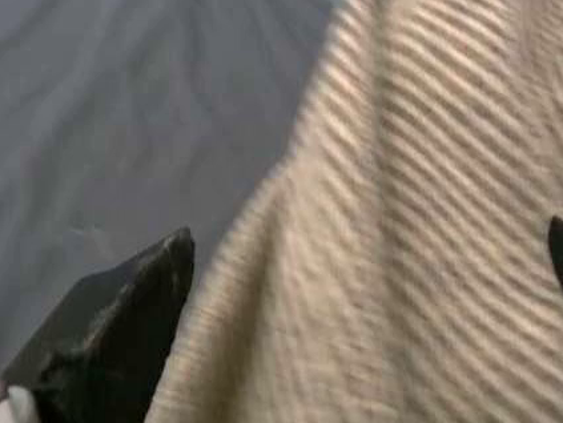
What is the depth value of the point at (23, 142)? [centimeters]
Approx. 35 cm
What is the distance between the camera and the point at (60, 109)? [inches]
Approx. 14 in
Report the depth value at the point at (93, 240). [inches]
Approx. 11 in
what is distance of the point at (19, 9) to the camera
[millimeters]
Approx. 447 mm
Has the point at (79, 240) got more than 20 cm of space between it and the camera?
Yes
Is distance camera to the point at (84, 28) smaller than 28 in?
Yes
